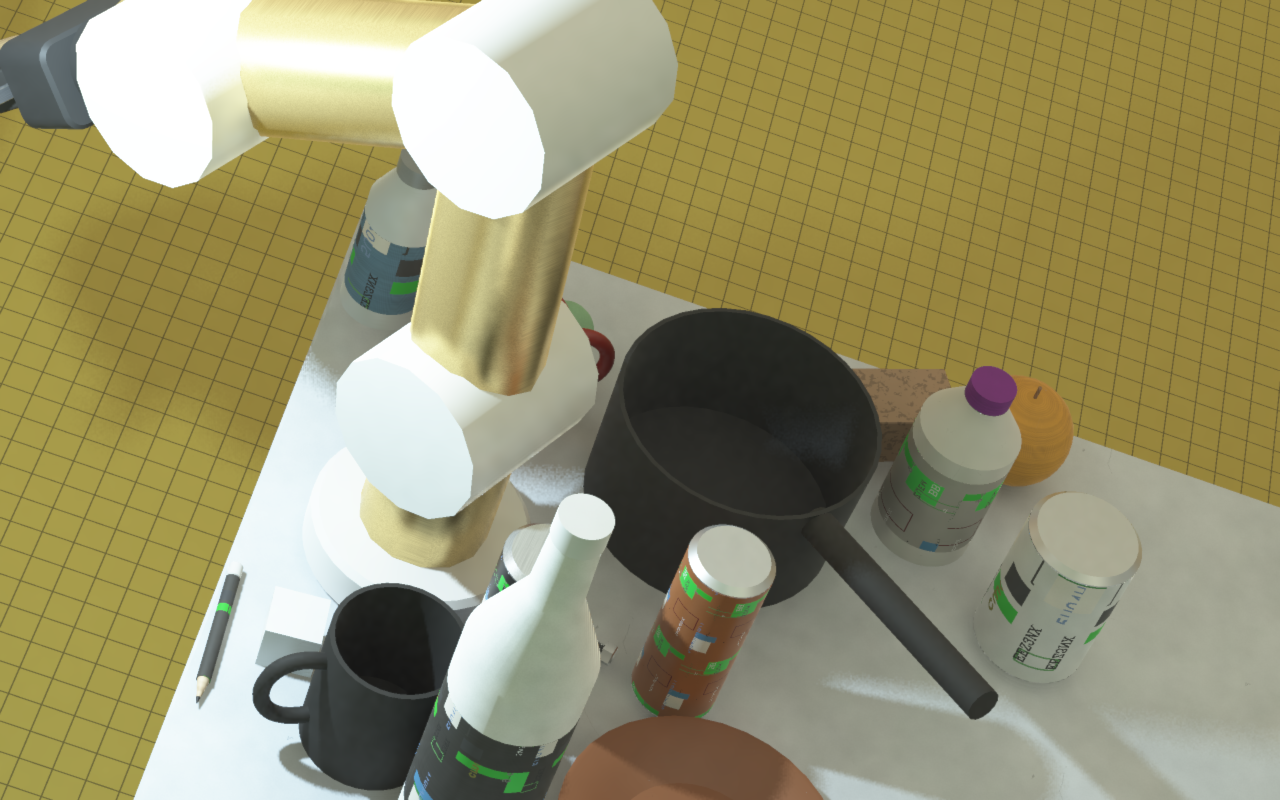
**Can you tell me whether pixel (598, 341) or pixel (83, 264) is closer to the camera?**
Comparing how far pixel (598, 341) and pixel (83, 264) are from the camera, the nearer is pixel (598, 341).

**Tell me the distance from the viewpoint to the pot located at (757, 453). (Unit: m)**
Along the camera's viewing axis, the pot located at (757, 453) is 2.20 m out.

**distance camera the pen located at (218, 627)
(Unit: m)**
Seen from the camera, the pen located at (218, 627) lies at a depth of 1.99 m.

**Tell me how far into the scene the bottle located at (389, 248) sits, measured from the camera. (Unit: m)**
Measured from the camera, the bottle located at (389, 248) is 2.13 m away.

